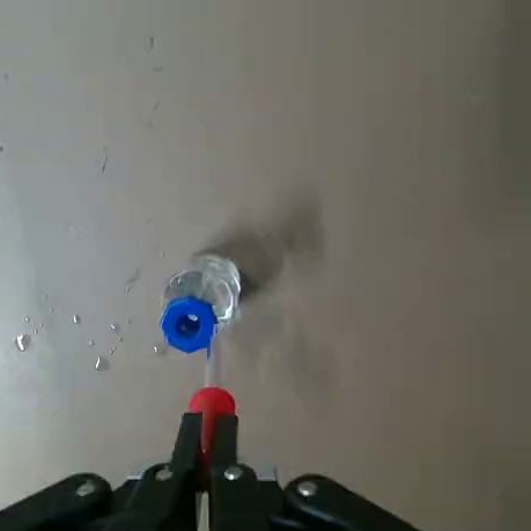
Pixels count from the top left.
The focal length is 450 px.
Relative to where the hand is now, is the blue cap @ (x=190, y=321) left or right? left
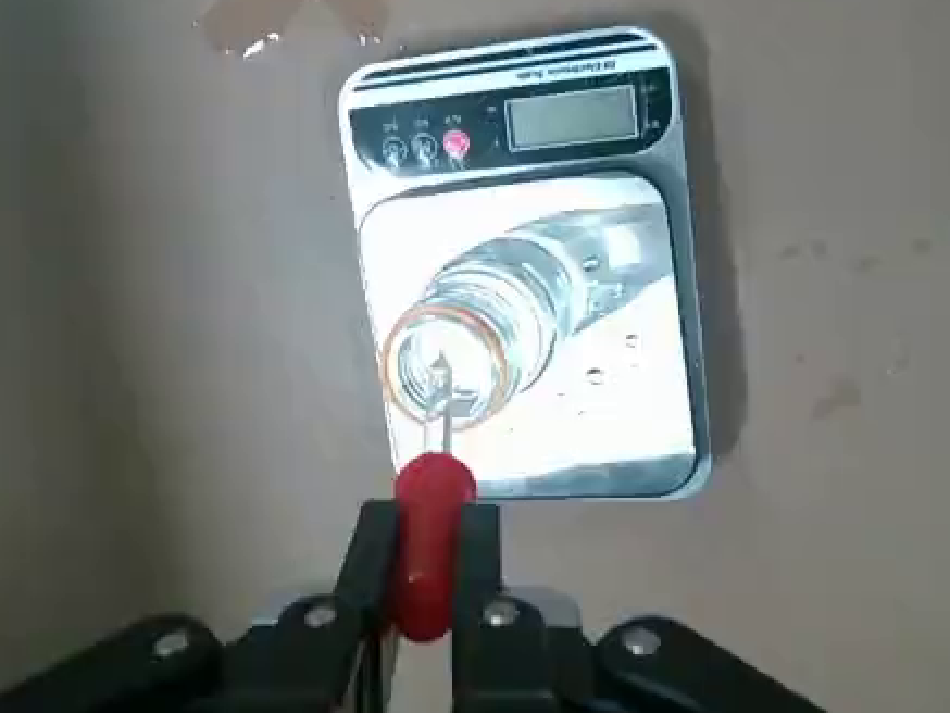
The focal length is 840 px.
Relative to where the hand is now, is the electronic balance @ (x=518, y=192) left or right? right
